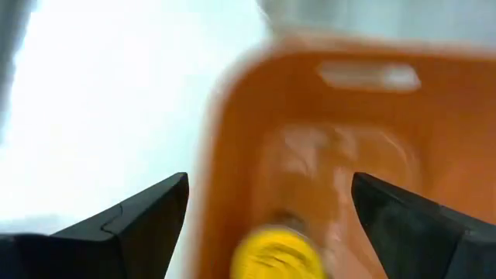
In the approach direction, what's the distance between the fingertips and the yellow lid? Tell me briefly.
Approx. 1.5 cm.
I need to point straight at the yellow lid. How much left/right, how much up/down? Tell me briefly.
Jog 0.5 cm to the right and 5.3 cm down.
